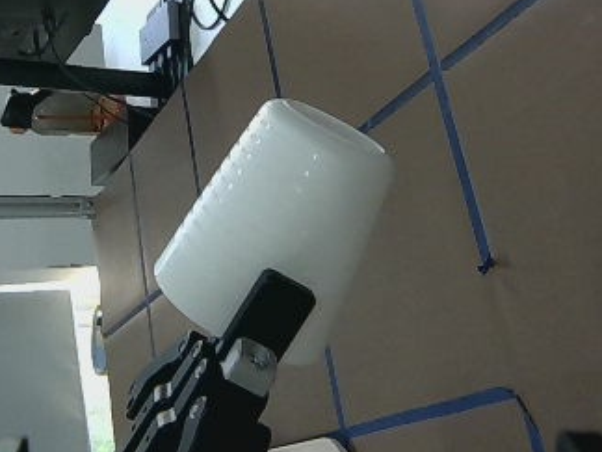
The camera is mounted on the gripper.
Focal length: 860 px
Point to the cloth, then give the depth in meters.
This photo doesn't show any cloth.
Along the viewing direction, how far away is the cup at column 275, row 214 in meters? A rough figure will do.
0.32 m
